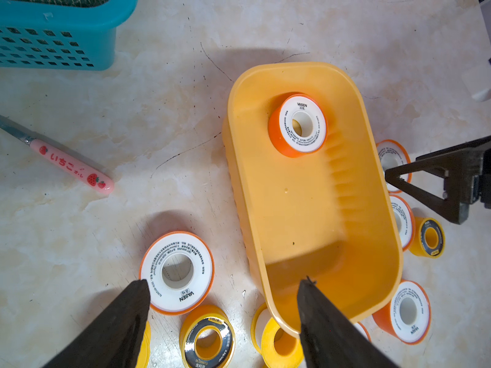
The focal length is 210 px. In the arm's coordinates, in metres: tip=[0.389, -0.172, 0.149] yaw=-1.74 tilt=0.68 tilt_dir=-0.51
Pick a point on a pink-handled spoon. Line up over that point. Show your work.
Pink-handled spoon: at (17, 134)
Going straight down, the gripper lands at: (188, 253)
Offset right in the image ≈ -0.156 m
Offset up in the image ≈ 0.103 m
Image right, in the arm's axes = (cos(yaw), sin(yaw)) = (cos(-1.74), sin(-1.74)) = (-0.168, -0.986)
Image up, in the arm's axes = (-sin(yaw), cos(yaw)) = (0.986, -0.168)
Move = offset right · image right + offset up · image up = -0.156 · (-0.168, -0.986) + 0.103 · (0.986, -0.168) = (0.128, 0.137) m
New position = tip + move = (0.389, -0.172) + (0.128, 0.137) = (0.517, -0.035) m
Length of the move = √(0.128² + 0.137²) = 0.187 m
Lined up already (within 0.02 m)? 0.187 ≥ 0.02, so no
